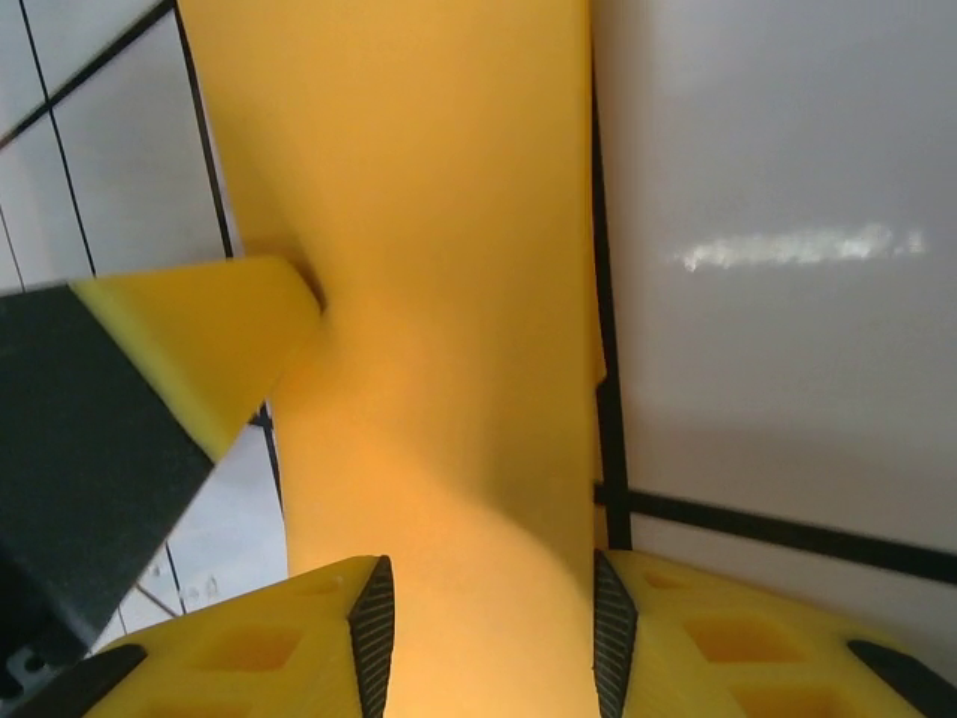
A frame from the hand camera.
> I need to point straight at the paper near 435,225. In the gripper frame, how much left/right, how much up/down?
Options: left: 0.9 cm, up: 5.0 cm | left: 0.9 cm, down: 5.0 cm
left: 0.9 cm, up: 5.0 cm
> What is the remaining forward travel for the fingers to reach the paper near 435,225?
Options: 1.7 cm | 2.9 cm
2.9 cm
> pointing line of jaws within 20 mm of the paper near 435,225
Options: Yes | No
No
